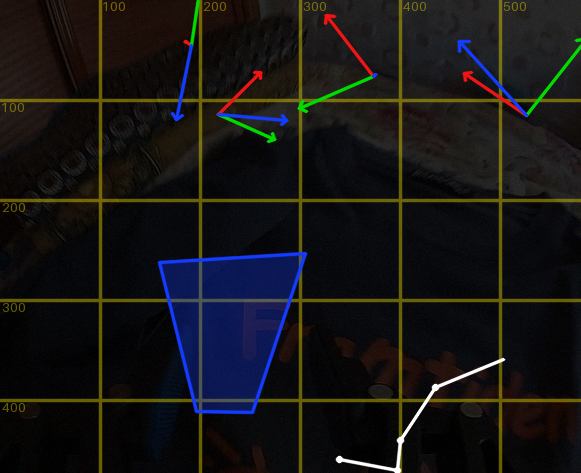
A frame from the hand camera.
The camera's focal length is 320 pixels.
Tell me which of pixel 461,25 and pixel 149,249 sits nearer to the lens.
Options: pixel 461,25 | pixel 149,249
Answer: pixel 149,249
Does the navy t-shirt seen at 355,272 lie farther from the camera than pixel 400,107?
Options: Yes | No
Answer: No
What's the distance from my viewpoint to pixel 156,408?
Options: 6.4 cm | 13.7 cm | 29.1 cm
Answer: 6.4 cm
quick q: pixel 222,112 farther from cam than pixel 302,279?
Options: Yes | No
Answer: Yes
